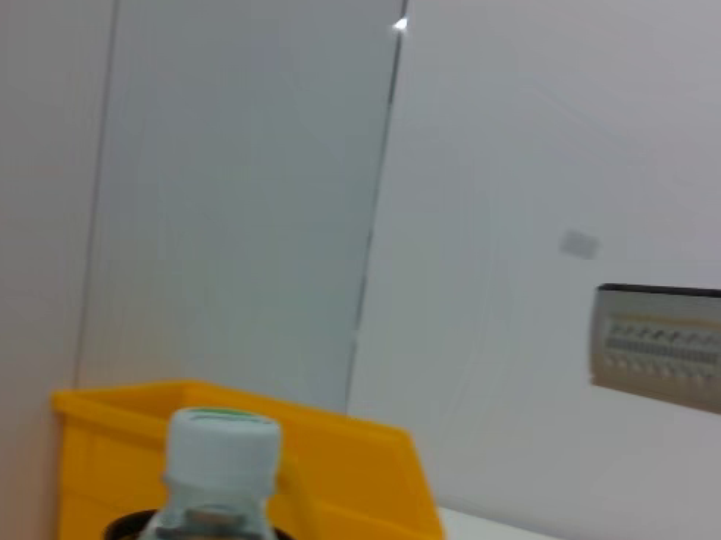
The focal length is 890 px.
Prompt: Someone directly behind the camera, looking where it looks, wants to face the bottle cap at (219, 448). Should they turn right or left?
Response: Left

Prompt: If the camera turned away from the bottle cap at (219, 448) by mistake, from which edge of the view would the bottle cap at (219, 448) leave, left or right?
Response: Left

